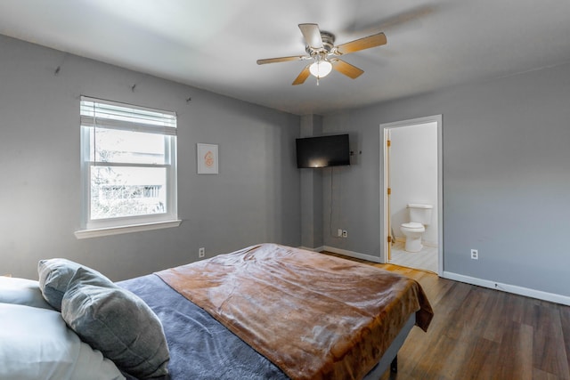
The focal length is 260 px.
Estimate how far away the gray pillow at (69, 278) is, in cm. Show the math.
Edge pixels: (38, 285), (115, 285)
True size ≈ 30.5 cm
Size in the image = 115 - 38 = 77 px
Distance = focal length * true size / size in the image = 260 * 30.5 / 77 = 103.0 cm
